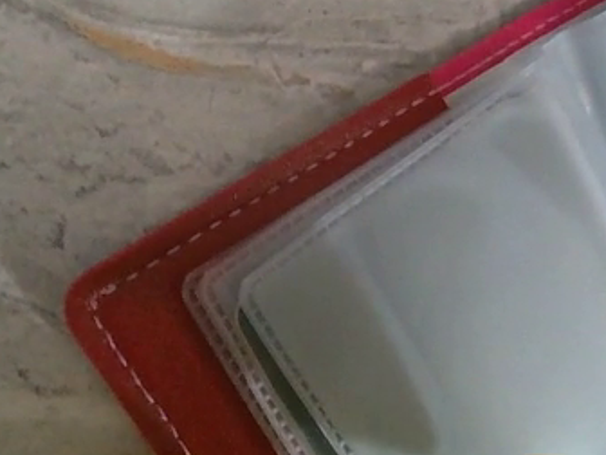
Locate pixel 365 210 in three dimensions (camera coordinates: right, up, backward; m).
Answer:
(0.009, 0.002, -0.098)

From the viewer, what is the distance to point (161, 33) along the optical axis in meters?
0.091

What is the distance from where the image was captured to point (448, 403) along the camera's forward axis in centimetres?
10.2

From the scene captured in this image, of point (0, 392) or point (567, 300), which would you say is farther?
point (567, 300)

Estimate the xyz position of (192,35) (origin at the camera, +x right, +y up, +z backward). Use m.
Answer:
(-0.014, 0.025, -0.093)

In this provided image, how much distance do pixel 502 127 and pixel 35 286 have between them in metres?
0.068

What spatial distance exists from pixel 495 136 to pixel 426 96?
0.47 inches

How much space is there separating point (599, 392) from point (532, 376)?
0.046 ft

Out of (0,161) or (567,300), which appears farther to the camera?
(567,300)

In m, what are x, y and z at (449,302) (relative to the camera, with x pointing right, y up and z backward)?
(0.021, -0.011, -0.102)

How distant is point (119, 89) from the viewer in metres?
0.090

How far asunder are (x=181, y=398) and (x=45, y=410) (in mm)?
16

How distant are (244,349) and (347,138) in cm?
3.2

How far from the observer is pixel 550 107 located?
0.107 meters

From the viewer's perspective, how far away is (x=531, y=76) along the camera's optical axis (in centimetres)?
10.6

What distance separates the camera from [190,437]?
93 millimetres

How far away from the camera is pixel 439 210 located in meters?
0.101

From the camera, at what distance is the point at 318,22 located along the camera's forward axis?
0.323ft

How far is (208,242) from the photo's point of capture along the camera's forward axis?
93 millimetres
